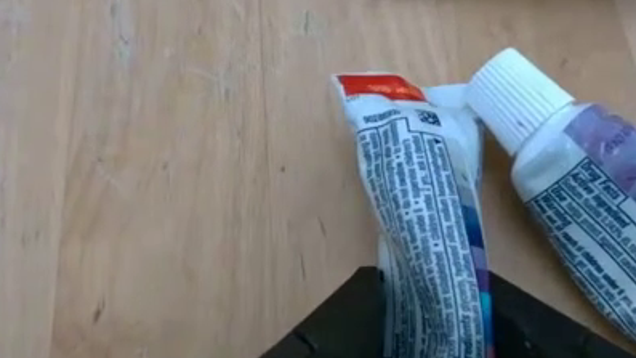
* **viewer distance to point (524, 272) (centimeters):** 10.5
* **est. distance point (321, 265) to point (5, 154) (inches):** 3.0
